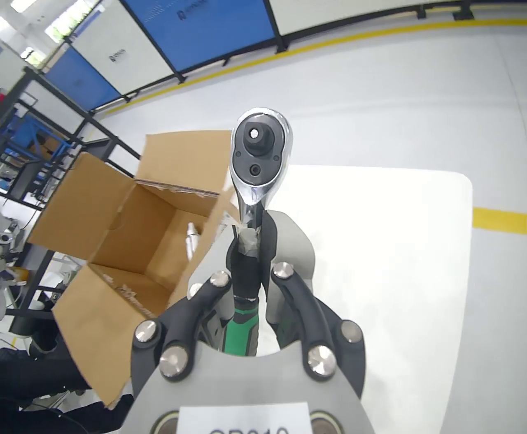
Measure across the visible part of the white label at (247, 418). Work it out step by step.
Physical span ~ 3.2 cm
Endpoints: (178, 418), (309, 418)
Span in pixels = 309 - 178 = 131 px
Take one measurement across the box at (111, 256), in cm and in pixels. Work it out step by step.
Physical span ~ 46.7 cm
Endpoints: (62, 334), (191, 131)
Span in pixels = sqrt((191 - 62)**2 + (334 - 131)**2) = 241 px
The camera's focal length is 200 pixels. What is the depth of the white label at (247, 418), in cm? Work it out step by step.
Depth = focal length * physical span / span in pixels = 200 * 3.2 / 131 = 4.9 cm
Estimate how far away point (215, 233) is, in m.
0.331
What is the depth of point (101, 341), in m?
0.310
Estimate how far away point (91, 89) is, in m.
2.768
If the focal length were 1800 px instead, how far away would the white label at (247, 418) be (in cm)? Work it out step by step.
Depth = focal length * physical span / span in pixels = 1800 * 3.2 / 131 = 44.0 cm
